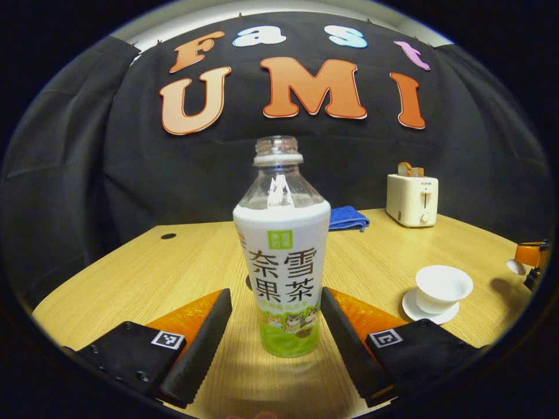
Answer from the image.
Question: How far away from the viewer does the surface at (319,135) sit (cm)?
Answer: Its depth is about 56.7cm.

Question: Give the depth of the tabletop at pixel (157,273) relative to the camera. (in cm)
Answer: That's 32.4cm.

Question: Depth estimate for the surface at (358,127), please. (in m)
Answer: It's roughly 0.551m from the lens.

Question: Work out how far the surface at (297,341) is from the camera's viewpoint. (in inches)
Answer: Its depth is about 4.8in.

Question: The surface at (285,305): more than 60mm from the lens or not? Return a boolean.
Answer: true

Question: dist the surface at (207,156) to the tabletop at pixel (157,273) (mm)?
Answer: Somewhere around 445mm.

